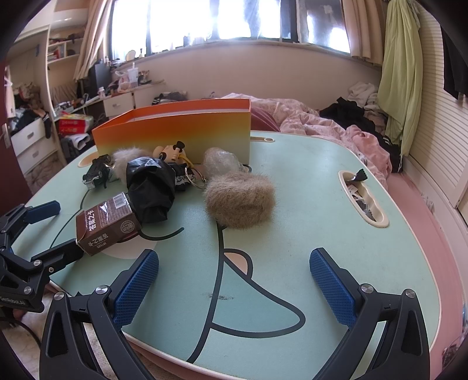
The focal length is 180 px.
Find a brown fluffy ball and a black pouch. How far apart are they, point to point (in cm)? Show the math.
Brown fluffy ball: pixel (239, 199), depth: about 12.8 cm
Black pouch: pixel (150, 177), depth: about 12.5 cm
Gap across the image: about 6.9 cm
Depth gap = 12.8 - 12.5 = 0.3 cm
Total distance = sqrt(gap across the image^2 + depth gap^2) = sqrt(6.9^2 + 0.3^2) = 6.9 cm
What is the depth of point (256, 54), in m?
1.017
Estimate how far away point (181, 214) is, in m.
0.154
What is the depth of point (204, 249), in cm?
12.4
